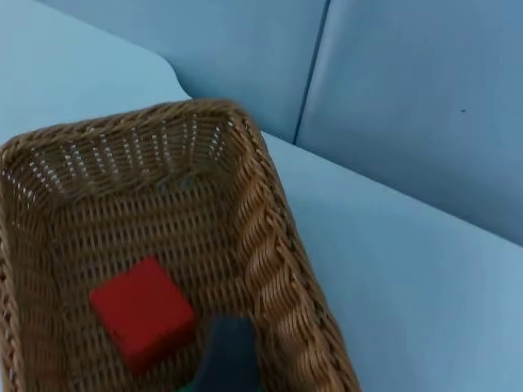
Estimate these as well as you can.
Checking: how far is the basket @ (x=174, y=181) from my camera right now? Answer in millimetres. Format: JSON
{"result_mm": 497}

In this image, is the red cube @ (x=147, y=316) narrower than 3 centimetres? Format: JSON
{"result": false}

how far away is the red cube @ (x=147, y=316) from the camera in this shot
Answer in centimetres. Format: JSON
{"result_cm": 39.3}

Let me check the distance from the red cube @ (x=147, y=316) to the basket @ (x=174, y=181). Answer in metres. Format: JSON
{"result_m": 0.134}

